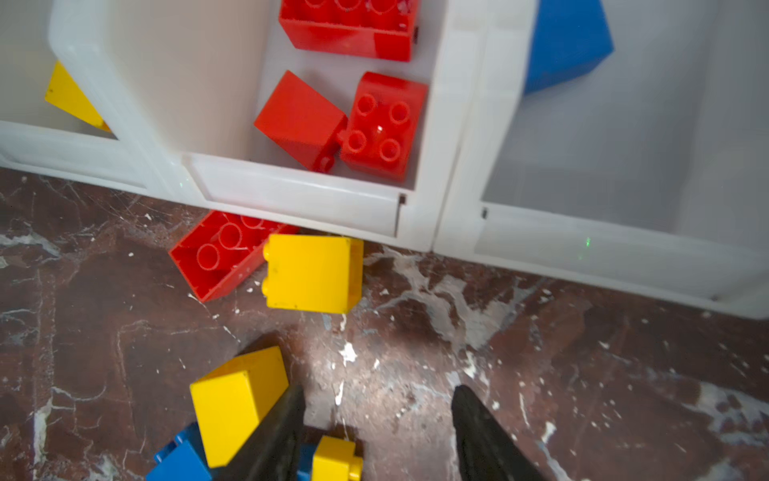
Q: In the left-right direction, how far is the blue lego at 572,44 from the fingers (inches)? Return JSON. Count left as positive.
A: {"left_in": -3.3}
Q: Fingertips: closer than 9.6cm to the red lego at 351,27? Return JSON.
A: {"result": false}
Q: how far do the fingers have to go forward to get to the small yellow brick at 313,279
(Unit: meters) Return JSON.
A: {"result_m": 0.039}
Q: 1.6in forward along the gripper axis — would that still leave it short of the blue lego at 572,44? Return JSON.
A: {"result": true}
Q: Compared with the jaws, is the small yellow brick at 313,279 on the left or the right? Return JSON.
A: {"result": "left"}
